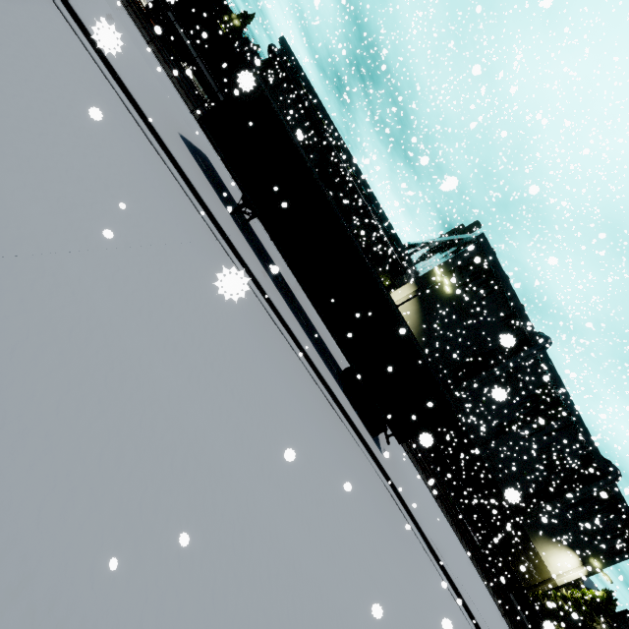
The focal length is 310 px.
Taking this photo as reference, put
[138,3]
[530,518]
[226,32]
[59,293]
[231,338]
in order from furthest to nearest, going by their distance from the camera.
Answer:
[226,32] → [530,518] → [138,3] → [231,338] → [59,293]

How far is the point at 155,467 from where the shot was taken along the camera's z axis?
3549mm

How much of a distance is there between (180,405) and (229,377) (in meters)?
1.65

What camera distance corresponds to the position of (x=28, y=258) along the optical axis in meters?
3.55

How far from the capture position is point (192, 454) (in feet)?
13.6

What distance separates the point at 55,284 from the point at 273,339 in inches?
252

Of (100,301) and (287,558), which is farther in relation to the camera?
(287,558)

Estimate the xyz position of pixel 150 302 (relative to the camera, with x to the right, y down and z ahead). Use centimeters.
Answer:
(-268, -20, 516)

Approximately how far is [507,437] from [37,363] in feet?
135

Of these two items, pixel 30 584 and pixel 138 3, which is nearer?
pixel 30 584

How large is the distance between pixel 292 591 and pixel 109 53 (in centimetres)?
1436

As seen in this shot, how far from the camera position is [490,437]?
34.8m

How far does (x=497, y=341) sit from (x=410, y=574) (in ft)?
93.1

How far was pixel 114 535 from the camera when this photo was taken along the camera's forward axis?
2803 millimetres

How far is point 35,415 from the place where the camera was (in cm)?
275

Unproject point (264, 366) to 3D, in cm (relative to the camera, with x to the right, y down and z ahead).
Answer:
(-126, 131, 796)

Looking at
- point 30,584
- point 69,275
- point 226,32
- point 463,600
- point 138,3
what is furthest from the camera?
point 226,32

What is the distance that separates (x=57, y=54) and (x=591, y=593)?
57.6 meters

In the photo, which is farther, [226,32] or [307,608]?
[226,32]

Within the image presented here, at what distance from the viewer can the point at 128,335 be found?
4.29m

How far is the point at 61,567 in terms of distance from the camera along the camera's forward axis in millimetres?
2359

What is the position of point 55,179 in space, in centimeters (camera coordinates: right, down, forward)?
(-387, -202, 470)

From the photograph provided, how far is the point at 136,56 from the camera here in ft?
41.8
